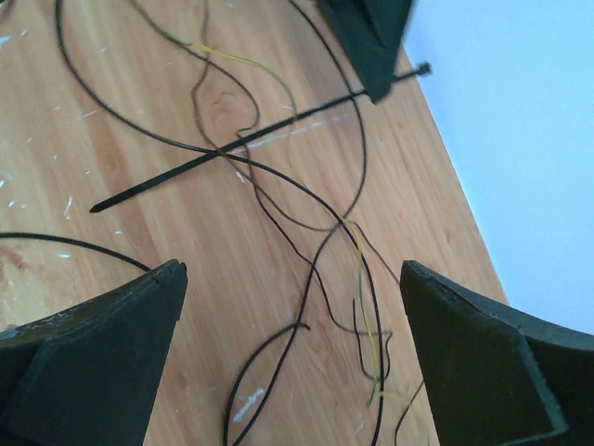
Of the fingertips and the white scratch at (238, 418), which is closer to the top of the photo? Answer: the fingertips
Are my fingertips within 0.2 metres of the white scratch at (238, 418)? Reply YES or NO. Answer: YES
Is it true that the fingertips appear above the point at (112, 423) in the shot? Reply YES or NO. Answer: YES
